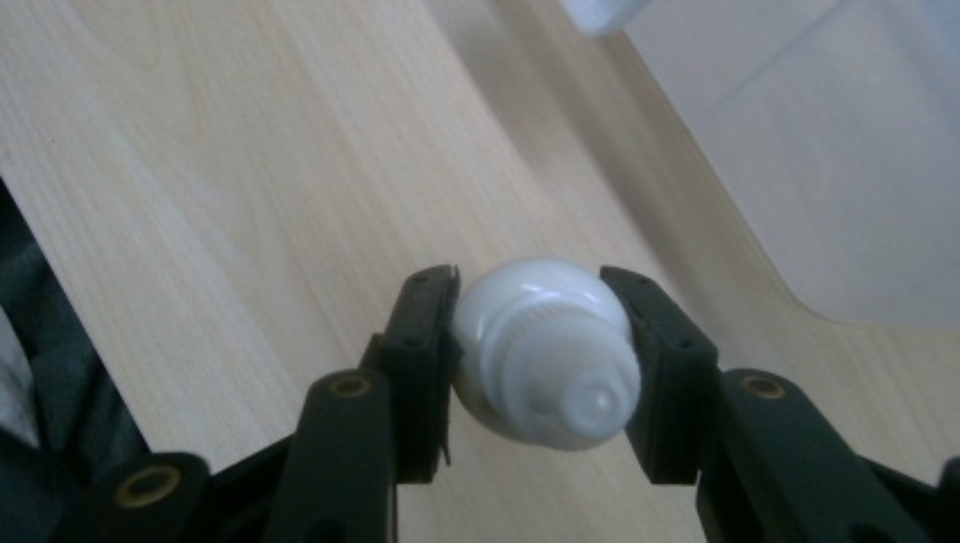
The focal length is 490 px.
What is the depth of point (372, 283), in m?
0.168
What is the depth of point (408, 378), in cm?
7.4
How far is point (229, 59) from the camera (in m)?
0.170
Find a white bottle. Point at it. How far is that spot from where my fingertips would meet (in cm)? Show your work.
Where the fingertips would meet: pixel (518, 300), depth: about 11.2 cm
White bottle: pixel (549, 372), depth: about 6.9 cm
Forward = object depth - fingertip depth = 6.9 - 11.2 = -4.3 cm
Right of the fingertips: about 0.1 cm
Down from the fingertips: about 0.8 cm
Total distance = sqrt(forward^2 + right^2 + down^2) = sqrt((-4.3)^2 + 0.1^2 + 0.8^2) = 4.4 cm
